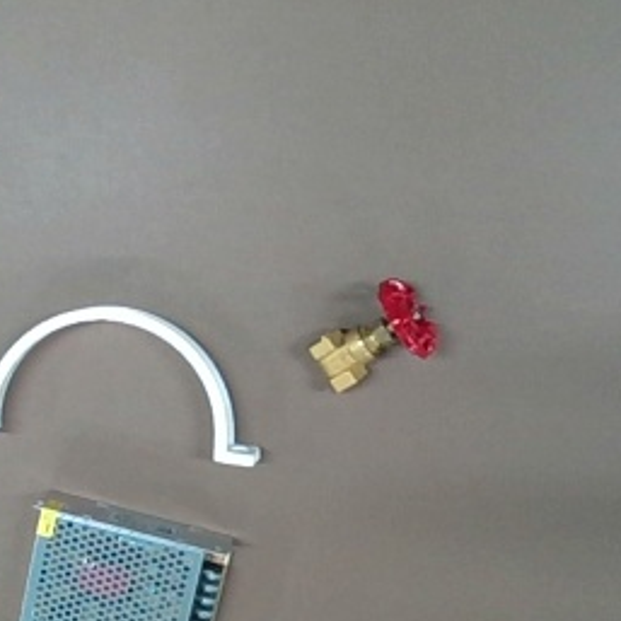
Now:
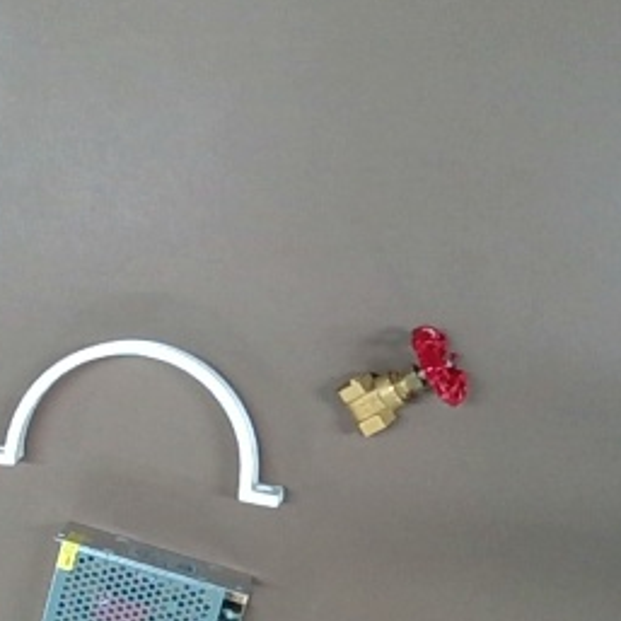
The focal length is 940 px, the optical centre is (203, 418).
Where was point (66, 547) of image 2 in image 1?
[45, 514]
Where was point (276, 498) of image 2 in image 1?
[252, 458]
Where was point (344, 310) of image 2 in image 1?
[312, 267]
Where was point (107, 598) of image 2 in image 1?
[88, 563]
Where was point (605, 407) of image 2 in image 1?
[577, 353]
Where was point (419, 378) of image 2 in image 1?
[387, 331]
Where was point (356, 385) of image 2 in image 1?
[326, 341]
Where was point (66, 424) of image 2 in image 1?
[41, 392]
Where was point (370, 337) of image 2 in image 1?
[339, 292]
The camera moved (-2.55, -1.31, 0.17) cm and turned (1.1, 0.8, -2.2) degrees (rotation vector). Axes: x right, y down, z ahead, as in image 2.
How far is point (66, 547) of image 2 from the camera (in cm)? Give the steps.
Same point in image 1: (45, 514)
Lens distortion: small
With the camera's turn undone = (45, 514) rotated by (-1.1, -0.8, 2.2) degrees = (27, 526)
Parallax in x = 27 − 66 = -39 px
Pixels from centre = 27 − 203 = -176 px
Depth = (focal length × move right − pixels from centre × move ahead) ÷ parallax = (940 × (-2.55) − (-176) × 0.17) ÷ (-39) = (-2397 − (-29.92)) ÷ (-39) = -2367.08 ÷ (-39) = 60.7 cm
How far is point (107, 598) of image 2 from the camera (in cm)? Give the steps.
Same point in image 1: (88, 563)
Lens distortion: small
With the camera's turn undone = (88, 563) rotated by (-1.1, -0.8, 2.2) degrees = (68, 577)
Parallax in x = 68 − 107 = -39 px
Pixels from centre = 68 − 203 = -135 px
Depth = (focal length × move right − pixels from centre × move ahead) ÷ parallax = (940 × (-2.55) − (-135) × 0.17) ÷ (-39) = (-2397 − (-22.95)) ÷ (-39) = -2374.05 ÷ (-39) = 60.9 cm
